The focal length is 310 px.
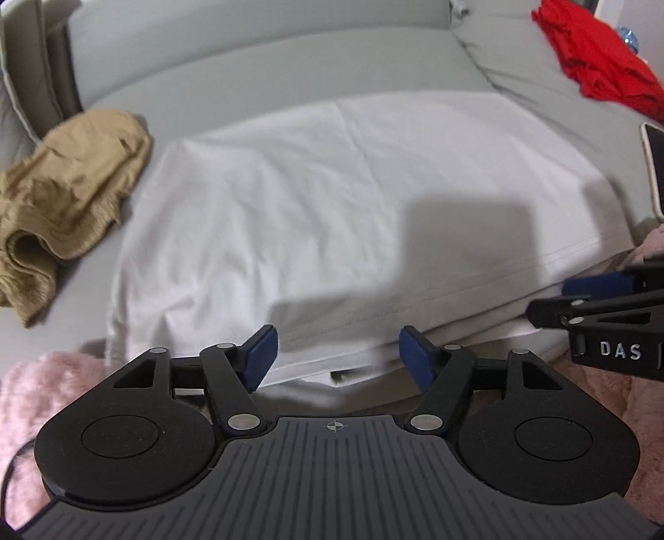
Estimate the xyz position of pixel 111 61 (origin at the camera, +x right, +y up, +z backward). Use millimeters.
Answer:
(-496, 441, -426)

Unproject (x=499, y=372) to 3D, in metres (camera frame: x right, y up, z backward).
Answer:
(0.051, -0.034, -0.083)

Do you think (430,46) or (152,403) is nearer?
(152,403)

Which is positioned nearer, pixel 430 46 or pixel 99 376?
pixel 99 376

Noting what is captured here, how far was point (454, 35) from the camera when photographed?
1.503 ft

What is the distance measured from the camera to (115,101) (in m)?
0.426

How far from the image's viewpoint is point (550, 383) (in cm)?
7.1

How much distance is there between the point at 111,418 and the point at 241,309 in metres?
0.126

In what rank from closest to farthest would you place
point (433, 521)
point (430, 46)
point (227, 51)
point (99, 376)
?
point (433, 521) → point (99, 376) → point (430, 46) → point (227, 51)

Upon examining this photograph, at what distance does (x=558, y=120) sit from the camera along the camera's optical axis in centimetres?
30.0

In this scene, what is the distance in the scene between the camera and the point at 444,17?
47.1 centimetres

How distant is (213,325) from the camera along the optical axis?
6.85 inches

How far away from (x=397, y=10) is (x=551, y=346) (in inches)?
25.25

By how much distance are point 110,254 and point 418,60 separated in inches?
18.28

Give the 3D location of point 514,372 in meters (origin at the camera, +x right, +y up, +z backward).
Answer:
(0.052, -0.033, -0.077)

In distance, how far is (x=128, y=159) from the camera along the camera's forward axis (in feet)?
0.939

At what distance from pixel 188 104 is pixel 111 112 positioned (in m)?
0.135

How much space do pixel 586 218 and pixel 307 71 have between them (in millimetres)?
380

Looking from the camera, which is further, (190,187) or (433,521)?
(190,187)

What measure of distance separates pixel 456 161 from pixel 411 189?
0.057 metres

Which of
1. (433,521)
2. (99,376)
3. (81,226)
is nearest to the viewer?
(433,521)

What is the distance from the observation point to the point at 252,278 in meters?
0.186

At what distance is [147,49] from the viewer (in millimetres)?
435
